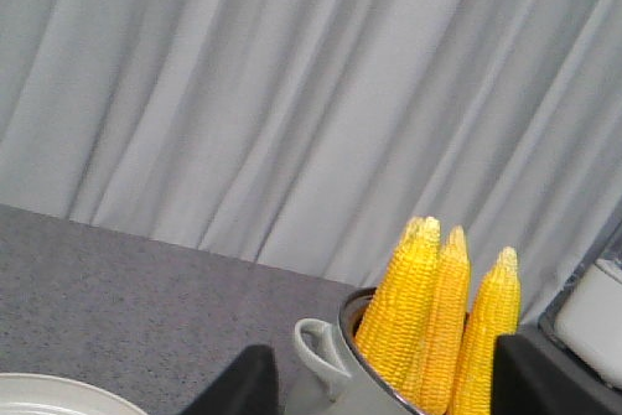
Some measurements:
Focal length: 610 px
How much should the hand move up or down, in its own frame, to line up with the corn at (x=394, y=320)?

down 17.2 centimetres

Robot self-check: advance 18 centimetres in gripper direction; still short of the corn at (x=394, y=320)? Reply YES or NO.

YES

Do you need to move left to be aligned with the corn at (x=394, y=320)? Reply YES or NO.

NO

